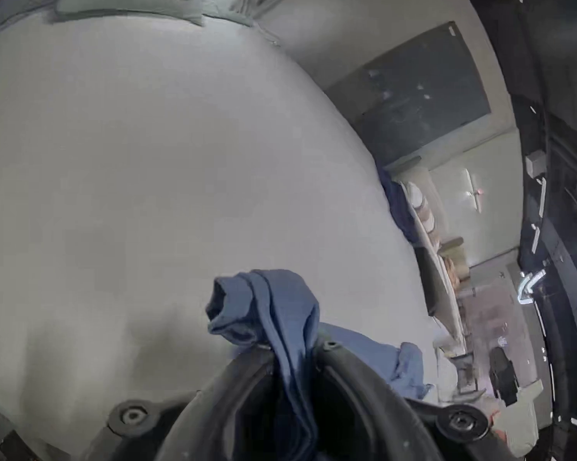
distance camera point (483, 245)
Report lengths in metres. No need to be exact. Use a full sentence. From where the picture was taken, point (483, 245) is about 3.81 meters away.
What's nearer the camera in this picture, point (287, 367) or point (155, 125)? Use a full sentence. Of point (287, 367) and point (155, 125), the one in front from the camera's view is point (287, 367).
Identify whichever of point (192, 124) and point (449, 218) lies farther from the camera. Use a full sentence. Between point (192, 124) and point (449, 218), the one lying at greater depth is point (449, 218).
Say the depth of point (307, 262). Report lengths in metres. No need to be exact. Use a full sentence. The camera is separated from point (307, 262) by 0.32 meters.
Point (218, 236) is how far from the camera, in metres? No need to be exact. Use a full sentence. Looking through the camera, point (218, 236) is about 0.23 meters away.
